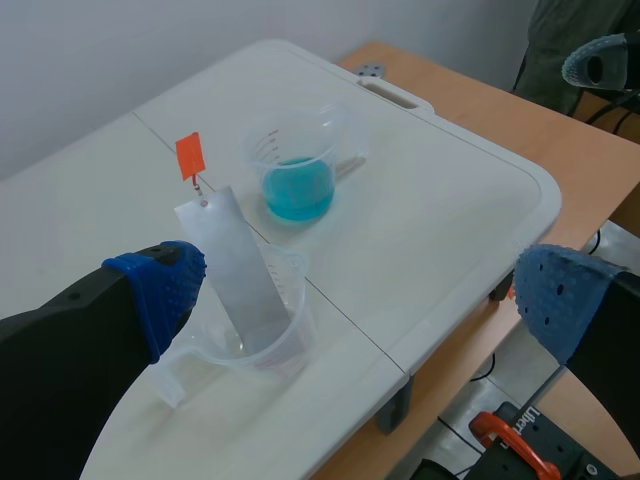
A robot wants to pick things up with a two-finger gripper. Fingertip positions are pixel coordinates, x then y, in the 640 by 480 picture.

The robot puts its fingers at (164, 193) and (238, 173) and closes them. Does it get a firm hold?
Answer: Yes

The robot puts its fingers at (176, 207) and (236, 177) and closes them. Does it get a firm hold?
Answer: Yes

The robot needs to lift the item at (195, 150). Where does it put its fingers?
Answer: [[176, 189], [227, 176]]

